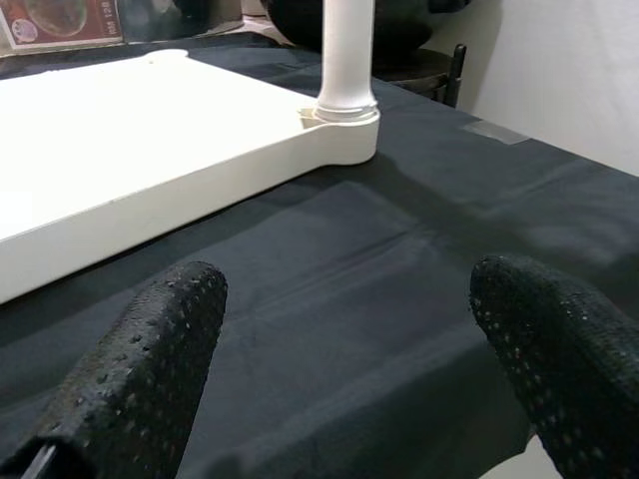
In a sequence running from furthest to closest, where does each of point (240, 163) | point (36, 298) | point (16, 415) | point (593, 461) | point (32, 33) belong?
point (32, 33) > point (240, 163) > point (36, 298) > point (16, 415) > point (593, 461)

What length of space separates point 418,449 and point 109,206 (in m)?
0.219

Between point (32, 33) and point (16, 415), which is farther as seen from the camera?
point (32, 33)

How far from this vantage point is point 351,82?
1.080ft

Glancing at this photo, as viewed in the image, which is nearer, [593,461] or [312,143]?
[593,461]

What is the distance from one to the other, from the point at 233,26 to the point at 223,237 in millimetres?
762

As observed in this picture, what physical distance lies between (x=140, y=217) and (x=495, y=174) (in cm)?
29.8

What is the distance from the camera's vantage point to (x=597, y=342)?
0.064 m

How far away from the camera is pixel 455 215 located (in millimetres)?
311

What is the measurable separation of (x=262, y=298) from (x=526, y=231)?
7.70 inches

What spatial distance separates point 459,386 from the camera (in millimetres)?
203

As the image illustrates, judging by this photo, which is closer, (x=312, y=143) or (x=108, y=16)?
(x=312, y=143)

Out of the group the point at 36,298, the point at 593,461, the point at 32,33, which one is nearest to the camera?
the point at 593,461

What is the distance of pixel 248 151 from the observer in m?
0.296

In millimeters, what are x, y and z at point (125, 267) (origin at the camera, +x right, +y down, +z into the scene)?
(-125, 18, 256)

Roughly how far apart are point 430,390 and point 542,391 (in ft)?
0.436

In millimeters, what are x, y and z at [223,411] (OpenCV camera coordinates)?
(-44, 77, 180)

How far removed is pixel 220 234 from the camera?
288 mm

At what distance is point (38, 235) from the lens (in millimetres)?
225

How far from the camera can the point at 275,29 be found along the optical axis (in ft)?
2.901

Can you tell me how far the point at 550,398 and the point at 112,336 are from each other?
76 mm

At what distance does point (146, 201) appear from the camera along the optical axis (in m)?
0.260

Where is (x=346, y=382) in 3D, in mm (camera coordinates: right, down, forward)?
(11, 69, 194)
